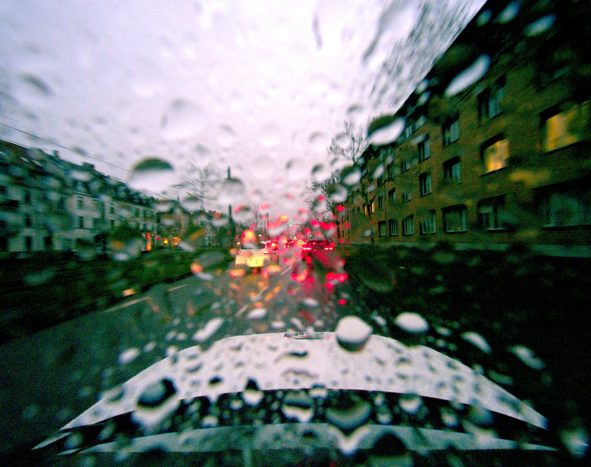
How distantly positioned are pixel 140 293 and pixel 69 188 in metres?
50.7

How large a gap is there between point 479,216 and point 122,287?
1941 cm

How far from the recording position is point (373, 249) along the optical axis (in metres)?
17.3

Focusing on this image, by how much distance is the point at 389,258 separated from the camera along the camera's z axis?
48.0 feet

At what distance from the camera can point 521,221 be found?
508 inches

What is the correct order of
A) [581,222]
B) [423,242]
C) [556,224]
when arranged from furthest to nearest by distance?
1. [423,242]
2. [556,224]
3. [581,222]

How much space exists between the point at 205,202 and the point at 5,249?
3631 cm

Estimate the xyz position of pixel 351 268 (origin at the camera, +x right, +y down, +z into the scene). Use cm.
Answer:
(261, 161, 1137)

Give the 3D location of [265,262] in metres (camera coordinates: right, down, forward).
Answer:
(-1.39, 1.33, 11.44)

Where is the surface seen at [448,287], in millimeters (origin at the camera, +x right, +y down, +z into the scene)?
(3840, 1348, 6097)

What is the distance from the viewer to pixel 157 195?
1986cm

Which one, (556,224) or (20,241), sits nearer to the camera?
(556,224)

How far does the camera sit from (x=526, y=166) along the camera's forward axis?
1255 cm

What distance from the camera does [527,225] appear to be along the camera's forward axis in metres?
12.5

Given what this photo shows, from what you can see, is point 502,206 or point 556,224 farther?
point 502,206

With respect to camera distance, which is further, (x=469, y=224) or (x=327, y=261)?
(x=469, y=224)

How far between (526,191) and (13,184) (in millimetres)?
55140

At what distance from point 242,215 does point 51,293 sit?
23992 millimetres

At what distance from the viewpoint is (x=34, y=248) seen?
122 feet

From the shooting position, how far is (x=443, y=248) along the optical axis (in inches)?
756

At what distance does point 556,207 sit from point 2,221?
183ft

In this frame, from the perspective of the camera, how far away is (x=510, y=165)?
13485mm

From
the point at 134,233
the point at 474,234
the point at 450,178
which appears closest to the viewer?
the point at 474,234
